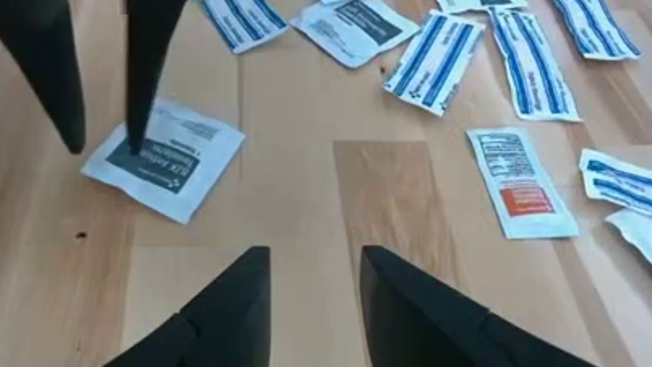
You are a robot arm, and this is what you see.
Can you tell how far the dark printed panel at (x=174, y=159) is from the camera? The camera is 231 mm from the dark printed panel at (x=174, y=159).
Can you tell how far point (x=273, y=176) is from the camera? The camera is 235 mm from point (x=273, y=176).
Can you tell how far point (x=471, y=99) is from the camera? The camera is 284 mm from point (x=471, y=99).
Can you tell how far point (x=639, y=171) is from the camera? The camera is 270 mm from point (x=639, y=171).
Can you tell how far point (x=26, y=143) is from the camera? The camera is 223 mm from point (x=26, y=143).
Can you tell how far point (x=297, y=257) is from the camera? The camera is 214 mm from point (x=297, y=257).
